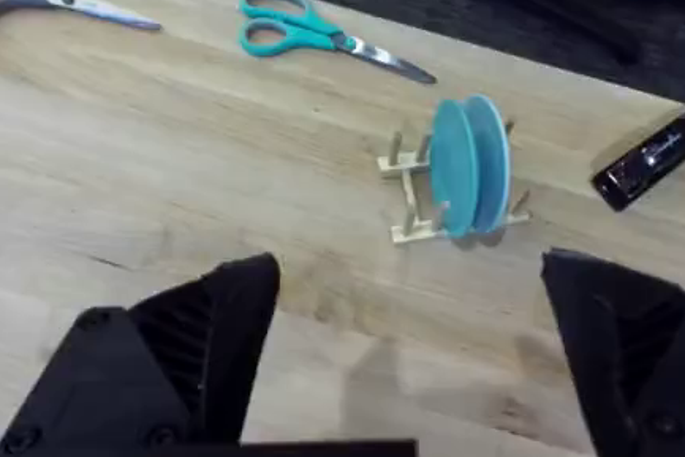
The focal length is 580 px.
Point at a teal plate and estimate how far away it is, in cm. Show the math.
Position in the image: (451, 147)
Edges: (450, 100), (458, 237)
Span in pixels = sqrt((458 - 450)^2 + (237 - 100)^2) = 137 px
True span: about 11.0 cm
Distance from the camera = focal length * true span / span in pixels = 580 * 11.0 / 137 = 46.6 cm
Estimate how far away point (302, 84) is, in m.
0.565
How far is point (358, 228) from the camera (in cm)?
52.3
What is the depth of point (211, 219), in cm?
51.3
